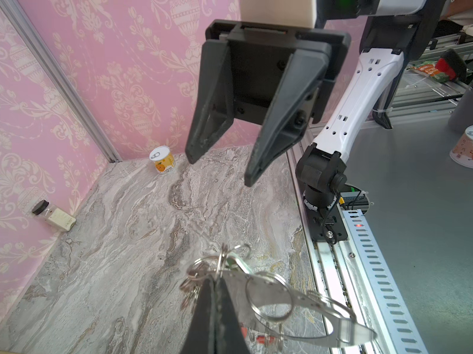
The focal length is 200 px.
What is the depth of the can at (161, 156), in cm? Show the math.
Physical size ≈ 8.8 cm
Edge pixels: (155, 148), (170, 169)
Size in pixels = √((170 − 155)² + (169 − 148)²) = 26 px
Distance from the camera = focal length × physical size ÷ size in pixels = 200 × 8.8 ÷ 26 = 67.7 cm
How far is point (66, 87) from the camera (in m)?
0.68
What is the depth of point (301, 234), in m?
0.45
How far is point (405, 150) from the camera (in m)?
0.53
